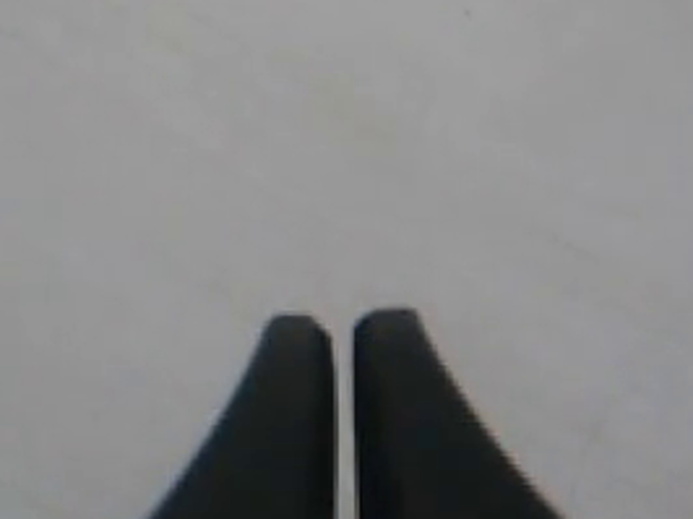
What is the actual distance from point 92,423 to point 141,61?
6.7 cm

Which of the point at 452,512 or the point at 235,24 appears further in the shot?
the point at 235,24

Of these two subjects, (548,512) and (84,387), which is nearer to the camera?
(548,512)

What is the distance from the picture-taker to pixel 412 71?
0.249 metres

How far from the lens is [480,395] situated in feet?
0.794

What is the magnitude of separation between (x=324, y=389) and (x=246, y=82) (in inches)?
5.89

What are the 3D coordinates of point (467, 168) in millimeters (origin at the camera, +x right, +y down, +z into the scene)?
(23, -17, 248)

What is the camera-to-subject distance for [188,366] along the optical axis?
23.6 centimetres

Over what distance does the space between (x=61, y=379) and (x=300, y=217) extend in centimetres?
5.1

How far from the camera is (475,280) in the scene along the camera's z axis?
245mm

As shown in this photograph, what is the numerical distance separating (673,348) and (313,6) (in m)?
0.095

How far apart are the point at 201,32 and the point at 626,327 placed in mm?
98

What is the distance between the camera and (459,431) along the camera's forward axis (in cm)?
9.6

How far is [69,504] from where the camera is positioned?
0.231 metres

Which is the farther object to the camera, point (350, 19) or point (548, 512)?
point (350, 19)

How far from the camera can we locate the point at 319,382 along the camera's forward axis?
0.339 feet

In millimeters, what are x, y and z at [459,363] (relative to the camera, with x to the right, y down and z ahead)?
(21, 19, 242)

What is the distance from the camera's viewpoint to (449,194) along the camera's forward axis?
0.809 feet

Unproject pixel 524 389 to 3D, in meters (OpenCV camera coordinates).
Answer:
(0.033, 0.023, 0.243)

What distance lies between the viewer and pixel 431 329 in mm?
243

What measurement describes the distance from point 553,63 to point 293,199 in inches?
2.33
